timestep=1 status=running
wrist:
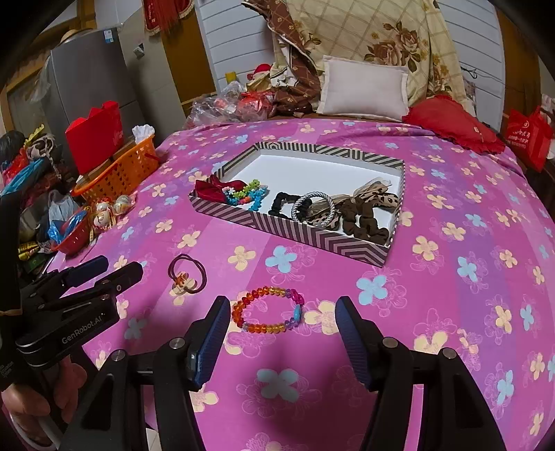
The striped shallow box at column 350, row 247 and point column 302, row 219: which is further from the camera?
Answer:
Point column 302, row 219, by depth.
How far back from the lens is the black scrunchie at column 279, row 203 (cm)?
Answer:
Close to 32.6 cm.
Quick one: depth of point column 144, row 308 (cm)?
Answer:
About 24.5 cm.
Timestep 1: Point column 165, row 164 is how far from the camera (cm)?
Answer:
60.6 cm.
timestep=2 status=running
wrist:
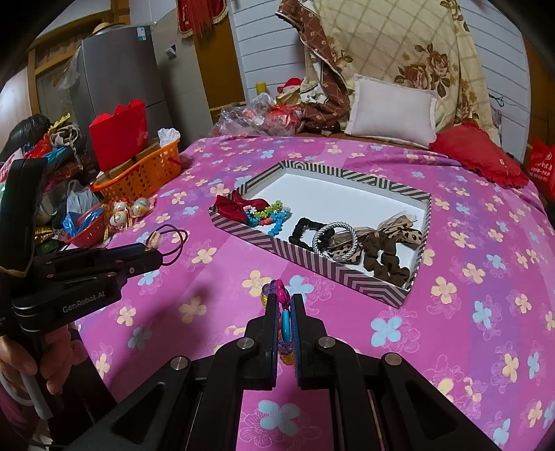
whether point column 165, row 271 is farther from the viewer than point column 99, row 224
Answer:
No
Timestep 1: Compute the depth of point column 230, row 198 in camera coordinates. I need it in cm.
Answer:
About 34.9 cm.
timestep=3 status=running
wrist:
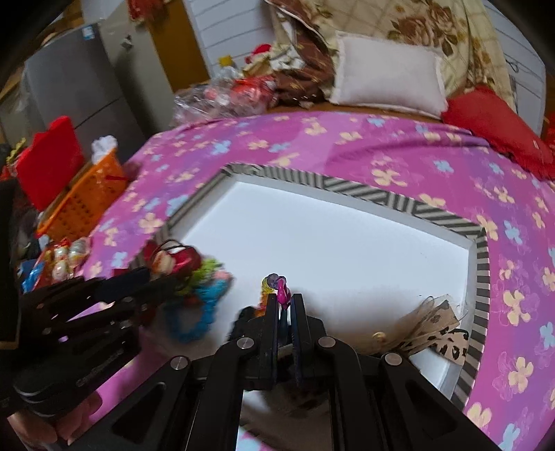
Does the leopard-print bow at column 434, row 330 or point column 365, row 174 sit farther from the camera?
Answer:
It's point column 365, row 174.
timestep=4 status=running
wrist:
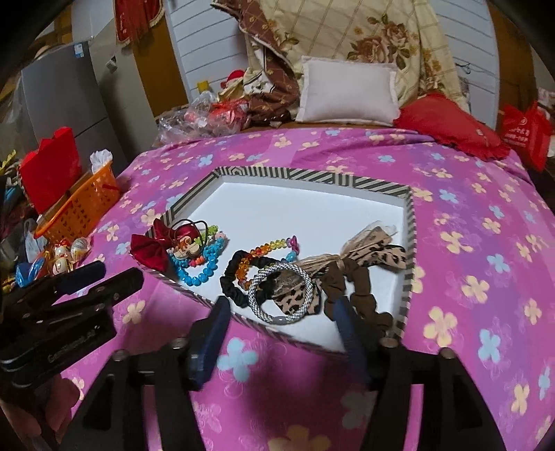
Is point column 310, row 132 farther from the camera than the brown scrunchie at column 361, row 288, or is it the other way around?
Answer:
That's point column 310, row 132.
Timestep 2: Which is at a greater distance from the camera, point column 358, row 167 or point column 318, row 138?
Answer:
Point column 318, row 138.
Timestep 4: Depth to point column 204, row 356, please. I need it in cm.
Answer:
7.2 cm or so.
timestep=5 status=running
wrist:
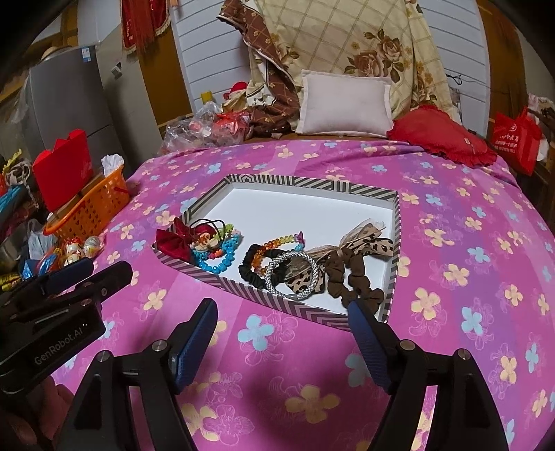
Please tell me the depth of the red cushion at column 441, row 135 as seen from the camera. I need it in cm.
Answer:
I'd estimate 47.5 cm.
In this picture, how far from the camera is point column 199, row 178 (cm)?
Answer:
The camera is 54.0 cm from point column 199, row 178.
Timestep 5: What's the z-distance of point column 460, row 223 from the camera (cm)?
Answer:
Somewhere near 27.2 cm.
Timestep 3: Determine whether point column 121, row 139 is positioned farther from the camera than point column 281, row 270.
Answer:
Yes
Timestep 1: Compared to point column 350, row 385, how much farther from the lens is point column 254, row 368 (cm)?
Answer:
Point column 254, row 368 is 2.6 cm farther back.
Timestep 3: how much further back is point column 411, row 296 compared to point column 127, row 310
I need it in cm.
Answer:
5.6 cm more distance.
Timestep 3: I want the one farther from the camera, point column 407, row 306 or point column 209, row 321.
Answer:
I'd go with point column 209, row 321.
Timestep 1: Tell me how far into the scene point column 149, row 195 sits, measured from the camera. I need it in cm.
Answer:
Approximately 46.2 cm.
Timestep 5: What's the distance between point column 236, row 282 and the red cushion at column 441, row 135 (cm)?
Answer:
I get 74.0 cm.
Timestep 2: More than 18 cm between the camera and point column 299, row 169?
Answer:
Yes
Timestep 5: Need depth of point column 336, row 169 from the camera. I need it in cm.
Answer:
Its depth is about 44.8 cm.
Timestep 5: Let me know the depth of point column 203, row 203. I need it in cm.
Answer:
It's 37.4 cm away.
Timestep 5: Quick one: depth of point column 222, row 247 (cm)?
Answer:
Maybe 29.5 cm.
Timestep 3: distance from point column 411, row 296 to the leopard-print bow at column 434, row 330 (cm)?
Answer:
~4.9 cm
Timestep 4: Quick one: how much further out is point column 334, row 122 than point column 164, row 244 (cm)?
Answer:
Around 43.7 cm, I think.
